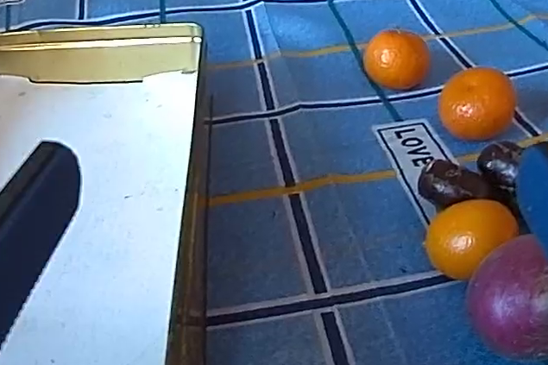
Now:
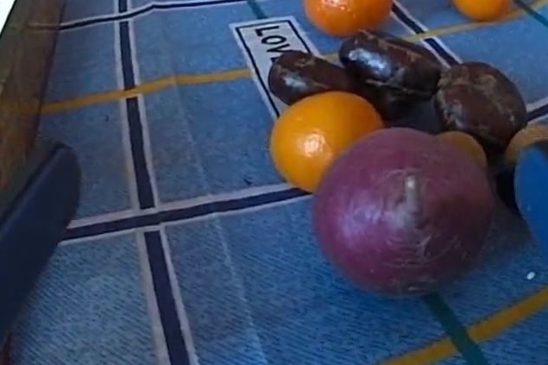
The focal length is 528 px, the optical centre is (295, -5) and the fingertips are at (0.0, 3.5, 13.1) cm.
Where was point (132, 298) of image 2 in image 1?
out of view
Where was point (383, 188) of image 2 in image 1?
[530, 283]
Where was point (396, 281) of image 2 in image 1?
[531, 349]
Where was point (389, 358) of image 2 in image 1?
out of view
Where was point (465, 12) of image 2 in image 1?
out of view
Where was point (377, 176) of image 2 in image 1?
[525, 274]
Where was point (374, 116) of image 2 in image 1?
[511, 219]
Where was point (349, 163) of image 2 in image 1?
[502, 263]
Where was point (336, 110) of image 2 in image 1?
[482, 216]
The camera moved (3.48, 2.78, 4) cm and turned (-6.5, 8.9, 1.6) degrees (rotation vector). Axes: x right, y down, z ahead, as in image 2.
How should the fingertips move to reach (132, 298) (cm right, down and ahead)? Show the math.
Match in image 1: out of view, so can't triangulate
Estimated depth ≈ 13.8 cm
Right of the camera ≈ -5.0 cm
Down from the camera ≈ 9.4 cm
From the fingertips = (right, down, depth) − fingertips = (-5.0, 9.4, 13.8) − (0.0, 3.5, 13.1) = (-5.0, 5.9, 0.7) cm
Is that point where the fingertips would close? no
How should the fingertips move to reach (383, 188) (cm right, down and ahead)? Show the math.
Match in image 1: (530, 283)
Lens distortion: too large to triangulate
Estimated depth ≈ 12.5 cm
Right of the camera ≈ 2.2 cm
Down from the camera ≈ 4.9 cm
From the fingertips = (right, down, depth) − fingertips = (2.2, 4.9, 12.5) − (0.0, 3.5, 13.1) = (2.2, 1.4, -0.6) cm
Is that point where the fingertips would close? maybe
